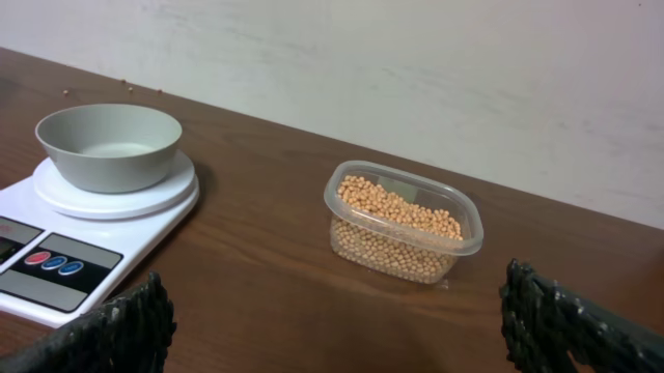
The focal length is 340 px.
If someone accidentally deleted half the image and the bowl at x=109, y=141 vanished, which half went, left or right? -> left
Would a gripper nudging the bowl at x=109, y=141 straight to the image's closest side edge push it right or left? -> left
